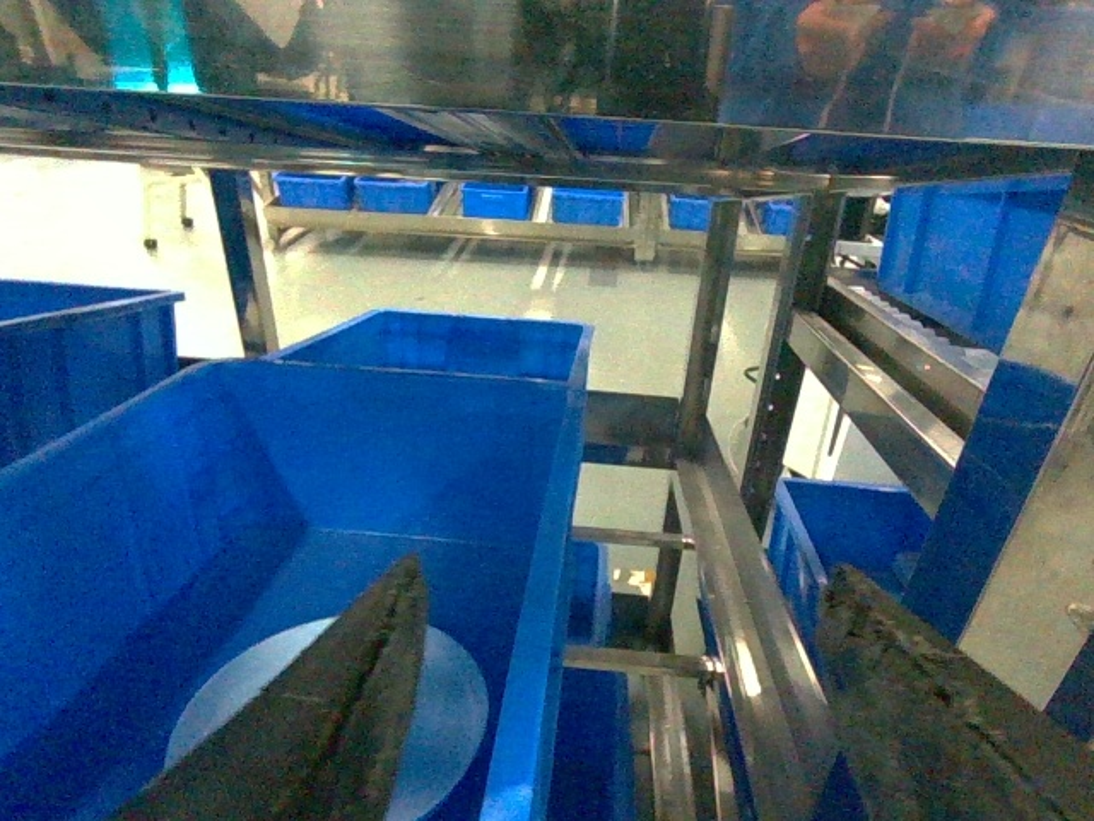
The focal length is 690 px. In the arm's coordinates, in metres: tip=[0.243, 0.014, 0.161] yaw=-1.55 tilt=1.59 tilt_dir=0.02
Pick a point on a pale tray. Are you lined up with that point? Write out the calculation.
Pale tray: at (436, 693)
Spot straight below the gripper: below the image
Gap right in the image: about -0.085 m
Gap up in the image: about 0.230 m
Image right, in the arm's axes = (cos(yaw), sin(yaw)) = (cos(-1.55), sin(-1.55)) = (0.021, -1.000)
Image up, in the arm's axes = (-sin(yaw), cos(yaw)) = (1.000, 0.021)
Move = gap right * image right + gap up * image up = -0.085 * (0.021, -1.000) + 0.230 * (1.000, 0.021) = (0.228, 0.090) m
Goal = tip + move = (0.243, 0.014) + (0.228, 0.090) = (0.471, 0.104) m
Length of the move = sqrt(0.228^2 + 0.090^2) = 0.245 m
Lined up (within 0.02 m)? 0.245 >= 0.02, so no
